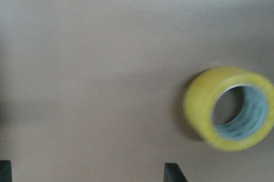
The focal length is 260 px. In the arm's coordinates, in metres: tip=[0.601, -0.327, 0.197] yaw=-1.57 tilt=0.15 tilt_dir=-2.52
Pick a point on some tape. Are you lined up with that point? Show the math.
Tape: pixel (202, 103)
Spot straight below the gripper: (84, 94)
Gap right in the image ≈ 0.149 m
Gap up in the image ≈ -0.006 m
Image right, in the arm's axes = (cos(yaw), sin(yaw)) = (cos(-1.57), sin(-1.57)) = (0.001, -1.000)
Image up, in the arm's axes = (-sin(yaw), cos(yaw)) = (1.000, 0.001)
Move = gap right × image right + gap up × image up = 0.149 × (0.001, -1.000) + (-0.006) × (1.000, 0.001) = (-0.006, -0.149) m
Target = tip + move = (0.601, -0.327) + (-0.006, -0.149) = (0.595, -0.476) m
Distance to move = √((-0.006)² + (-0.149)²) = 0.149 m
Lined up (within 0.02 m)? 0.149 ≥ 0.02, so no
